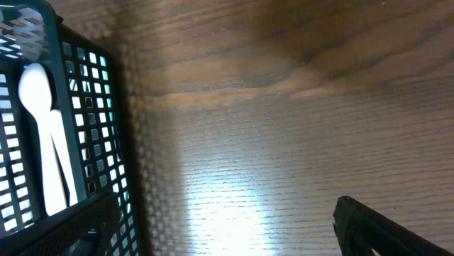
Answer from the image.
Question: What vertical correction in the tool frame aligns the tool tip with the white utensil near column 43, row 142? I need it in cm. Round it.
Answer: 4 cm down

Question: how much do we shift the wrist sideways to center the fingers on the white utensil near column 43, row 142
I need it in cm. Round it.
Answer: 19 cm to the left

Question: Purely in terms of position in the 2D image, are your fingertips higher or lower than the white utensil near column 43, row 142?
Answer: lower

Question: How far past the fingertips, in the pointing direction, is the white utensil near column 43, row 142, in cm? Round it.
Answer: 13 cm

